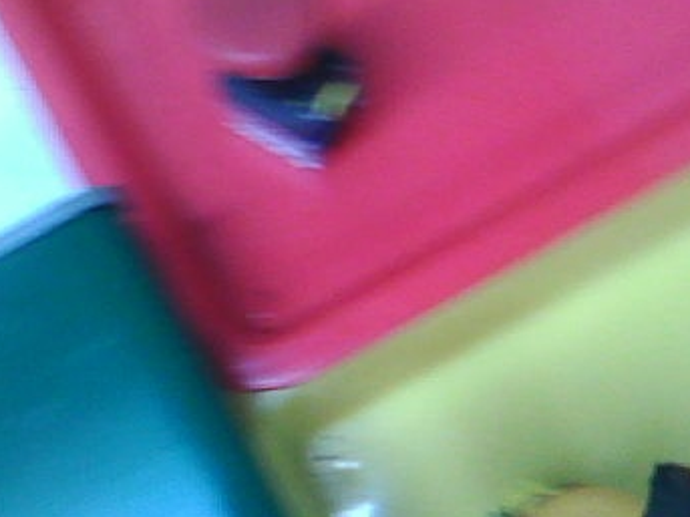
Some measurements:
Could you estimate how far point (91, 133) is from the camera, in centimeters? about 31.3 cm
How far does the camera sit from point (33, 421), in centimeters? about 25.3 cm
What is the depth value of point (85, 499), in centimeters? about 24.8 cm
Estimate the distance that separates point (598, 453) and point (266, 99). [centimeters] about 14.9 cm
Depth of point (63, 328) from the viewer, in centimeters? about 25.8 cm
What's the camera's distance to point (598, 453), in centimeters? about 30.7 cm
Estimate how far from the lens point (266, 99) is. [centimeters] about 30.3 cm
